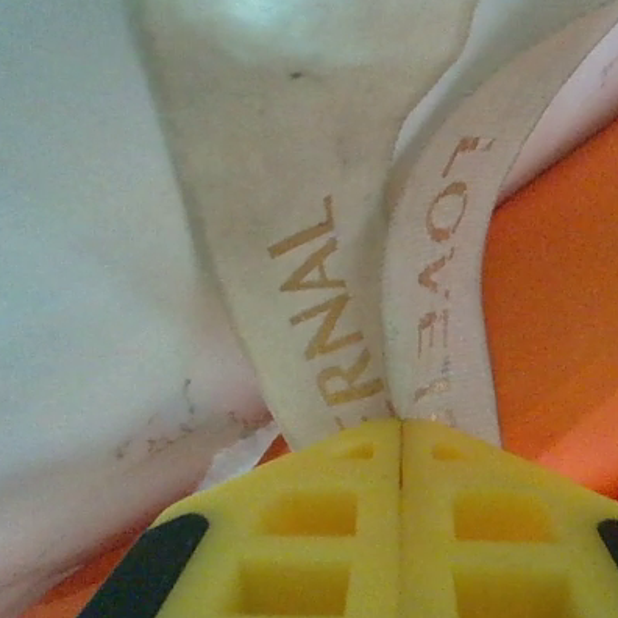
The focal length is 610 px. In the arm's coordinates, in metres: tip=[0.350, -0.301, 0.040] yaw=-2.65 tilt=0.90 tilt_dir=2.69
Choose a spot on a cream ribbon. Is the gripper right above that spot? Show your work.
Cream ribbon: pixel (437, 281)
Going straight down, the gripper lands at: (309, 320)
Gap right in the picture: about 0.018 m
Gap up in the picture: about 0.017 m
Picture right, in the arm's axes = (cos(yaw), sin(yaw)) = (cos(-2.65), sin(-2.65)) = (-0.882, -0.472)
Picture up, in the arm's axes = (-sin(yaw), cos(yaw)) = (0.472, -0.882)
Move = gap right * picture right + gap up * picture up = 0.018 * (-0.882, -0.472) + 0.017 * (0.472, -0.882) = (-0.008, -0.023) m
Target = tip + move = (0.350, -0.301) + (-0.008, -0.023) = (0.342, -0.324) m
Distance to move = sqrt((-0.008)^2 + (-0.023)^2) = 0.024 m
Lined up (within 0.02 m)? 0.024 >= 0.02, so no
